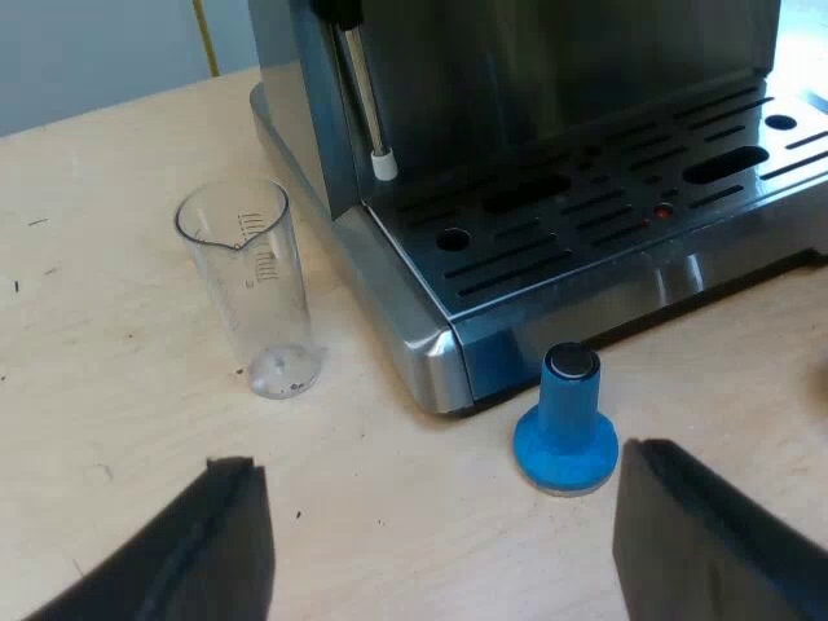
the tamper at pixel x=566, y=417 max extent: 7.2 centimeters
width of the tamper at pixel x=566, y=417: 4.3 centimeters
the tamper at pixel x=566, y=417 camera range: 34.7 centimeters
